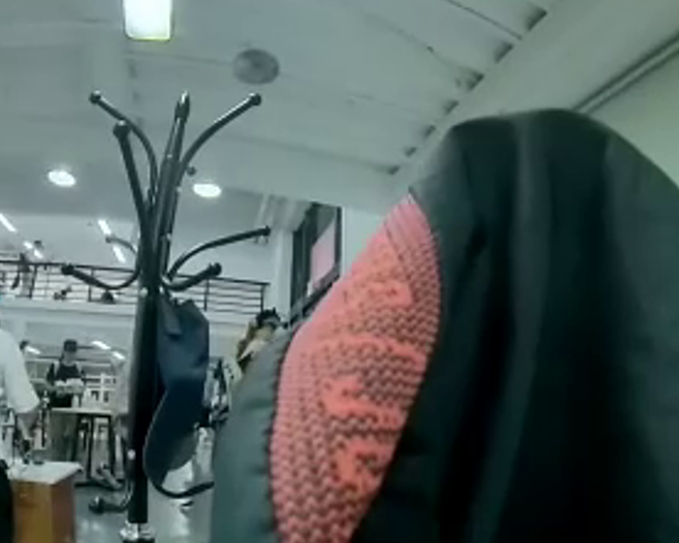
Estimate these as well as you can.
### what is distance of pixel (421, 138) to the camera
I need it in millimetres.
I'd estimate 2449 millimetres.

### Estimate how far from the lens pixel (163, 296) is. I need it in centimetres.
Somewhere near 54.0 centimetres.

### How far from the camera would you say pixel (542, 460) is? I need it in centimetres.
I'd say 9.3 centimetres.

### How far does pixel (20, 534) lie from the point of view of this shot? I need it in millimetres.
Somewhere near 1161 millimetres.

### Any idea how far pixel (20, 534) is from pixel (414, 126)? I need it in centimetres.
About 317.2 centimetres apart.

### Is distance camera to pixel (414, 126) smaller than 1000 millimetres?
no

